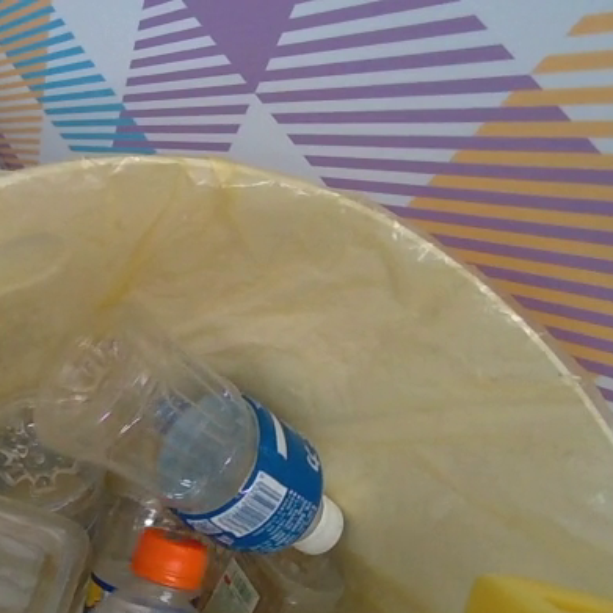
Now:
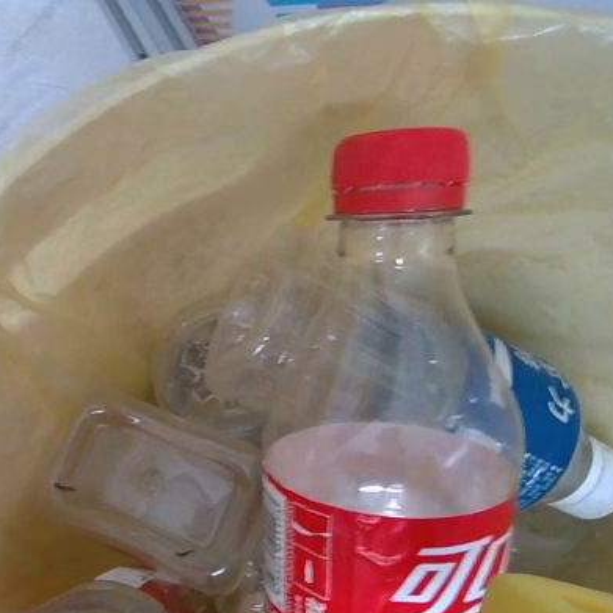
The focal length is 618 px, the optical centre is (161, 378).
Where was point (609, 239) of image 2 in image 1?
[324, 333]
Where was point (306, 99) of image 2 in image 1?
[101, 216]
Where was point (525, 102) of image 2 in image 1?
[256, 231]
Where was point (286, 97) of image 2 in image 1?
[85, 213]
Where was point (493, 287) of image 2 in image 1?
[253, 374]
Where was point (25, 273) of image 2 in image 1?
out of view
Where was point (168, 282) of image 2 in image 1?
out of view
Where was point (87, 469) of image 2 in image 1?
out of view
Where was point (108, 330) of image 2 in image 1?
out of view
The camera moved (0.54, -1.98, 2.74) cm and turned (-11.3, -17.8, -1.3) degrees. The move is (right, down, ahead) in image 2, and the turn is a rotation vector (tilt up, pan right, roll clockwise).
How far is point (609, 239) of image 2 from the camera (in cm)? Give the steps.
Same point in image 1: (324, 333)
Lens distortion: small
Corrected for the turn = (324, 333) rotated by (11.3, 17.8, 1.3) degrees = (571, 196)
Parallax in y = 196 - 239 = -43 px
Pixels from centre = 196 - 378 = -182 px
Depth = (focal length * move down - pixels from centre * move ahead) / parallax = (618 * (-1.98) - (-182) * 2.74) / (-43) = (-1223.64 - (-498.68)) / (-43) = -724.96 / (-43) = 16.9 cm
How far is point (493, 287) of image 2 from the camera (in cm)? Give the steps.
Same point in image 1: (253, 374)
Lens distortion: small
Corrected for the turn = (253, 374) rotated by (11.3, 17.8, 1.3) degrees = (473, 247)
Parallax in y = 247 - 287 = -40 px
Pixels from centre = 247 - 378 = -131 px
Depth = (focal length * move down - pixels from centre * move ahead) / parallax = (618 * (-1.98) - (-131) * 2.74) / (-40) = (-1223.64 - (-358.94)) / (-40) = -864.7 / (-40) = 21.6 cm
